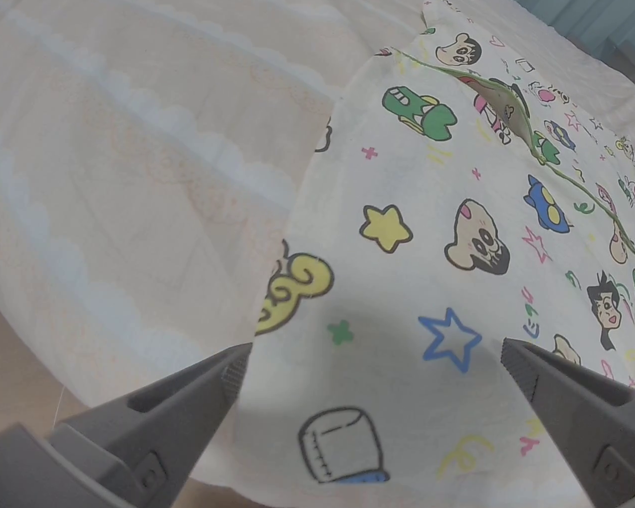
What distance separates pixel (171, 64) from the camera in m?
0.121
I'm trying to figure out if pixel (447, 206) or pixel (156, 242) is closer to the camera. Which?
pixel (156, 242)
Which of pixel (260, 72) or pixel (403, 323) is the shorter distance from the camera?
pixel (403, 323)
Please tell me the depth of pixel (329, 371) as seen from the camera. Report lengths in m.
0.078
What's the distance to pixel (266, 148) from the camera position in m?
0.114
